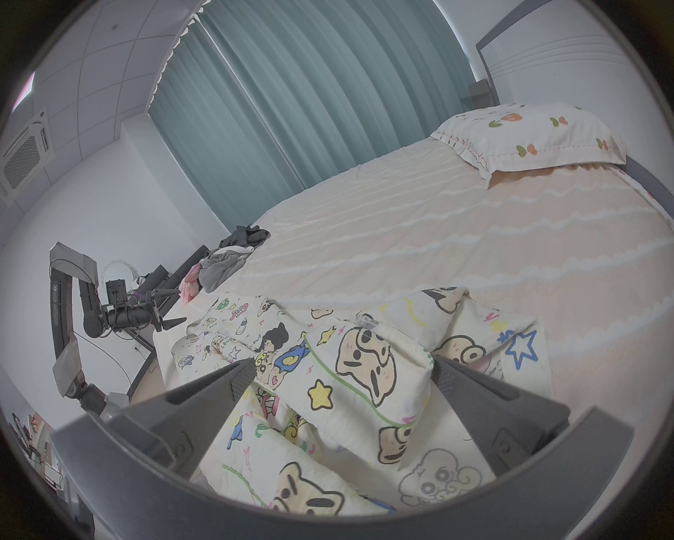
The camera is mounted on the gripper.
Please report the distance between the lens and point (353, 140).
1248 mm
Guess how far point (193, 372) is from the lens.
260 mm
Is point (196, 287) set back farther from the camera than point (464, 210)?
yes
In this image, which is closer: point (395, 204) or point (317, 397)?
point (317, 397)
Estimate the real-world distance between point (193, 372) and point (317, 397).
310 mm
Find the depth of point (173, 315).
724 mm
